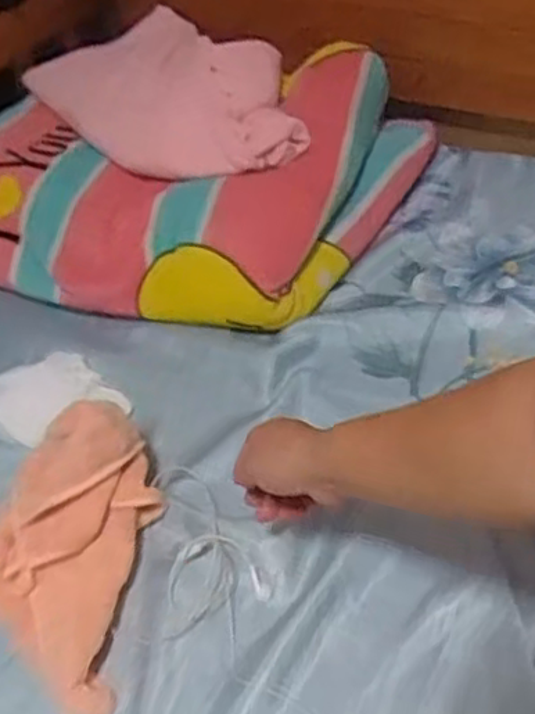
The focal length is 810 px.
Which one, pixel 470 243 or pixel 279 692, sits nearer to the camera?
pixel 279 692

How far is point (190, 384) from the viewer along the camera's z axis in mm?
842

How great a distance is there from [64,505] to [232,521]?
0.465 ft

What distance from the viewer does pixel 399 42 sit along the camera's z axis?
3.415 feet

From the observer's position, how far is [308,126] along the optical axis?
947mm

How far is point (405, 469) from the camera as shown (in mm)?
480

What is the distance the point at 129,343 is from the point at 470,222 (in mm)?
430

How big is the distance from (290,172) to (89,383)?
325 mm

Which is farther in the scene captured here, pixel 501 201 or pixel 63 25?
pixel 63 25

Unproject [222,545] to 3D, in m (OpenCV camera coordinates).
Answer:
(-0.037, 0.161, 0.699)

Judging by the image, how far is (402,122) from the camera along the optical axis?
41.10 inches

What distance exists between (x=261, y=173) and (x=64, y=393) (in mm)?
322

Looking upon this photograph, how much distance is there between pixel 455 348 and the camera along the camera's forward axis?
2.776ft

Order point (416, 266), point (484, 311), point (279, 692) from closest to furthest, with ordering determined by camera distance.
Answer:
point (279, 692)
point (484, 311)
point (416, 266)

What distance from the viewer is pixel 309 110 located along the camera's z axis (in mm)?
954

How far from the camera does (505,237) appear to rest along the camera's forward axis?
3.136 ft

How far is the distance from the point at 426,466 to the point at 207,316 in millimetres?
476

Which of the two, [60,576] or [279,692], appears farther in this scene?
[60,576]

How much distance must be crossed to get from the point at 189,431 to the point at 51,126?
0.449 meters

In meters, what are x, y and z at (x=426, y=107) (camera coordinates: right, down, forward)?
(0.209, -0.327, 1.054)

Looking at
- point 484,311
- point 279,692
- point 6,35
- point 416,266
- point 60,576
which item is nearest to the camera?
point 279,692

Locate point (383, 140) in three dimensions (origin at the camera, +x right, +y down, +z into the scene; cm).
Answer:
(14.8, -27.4, 102.3)

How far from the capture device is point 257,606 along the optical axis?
2.212 feet
